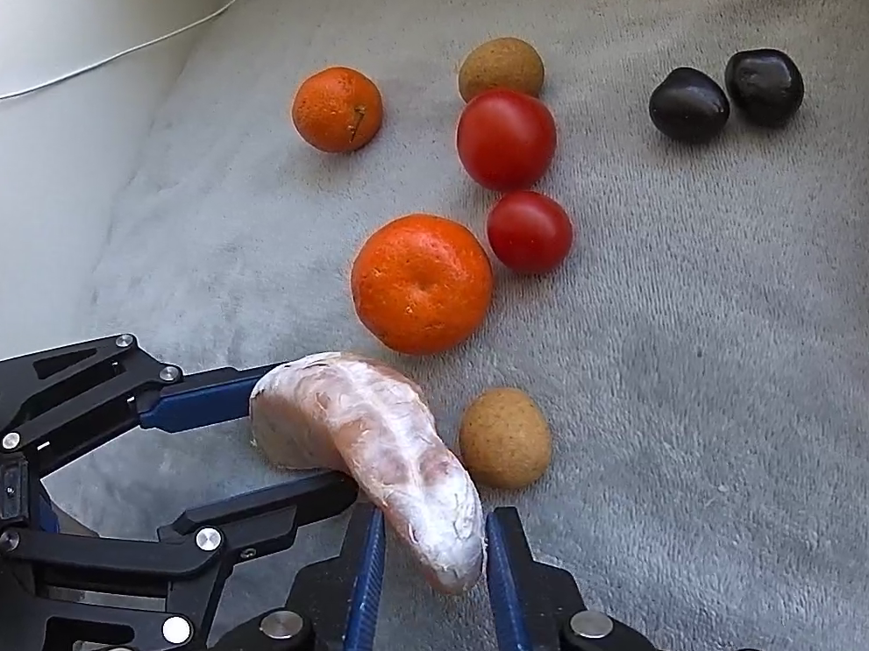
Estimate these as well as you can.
Does the large orange at pixel 422,276 measure over 7 cm across? Reply YES or NO.
Answer: NO
In this photo, which way must the large orange at pixel 422,276 travel vertically to reach the red tomato at pixel 504,130: up or down?
Answer: up
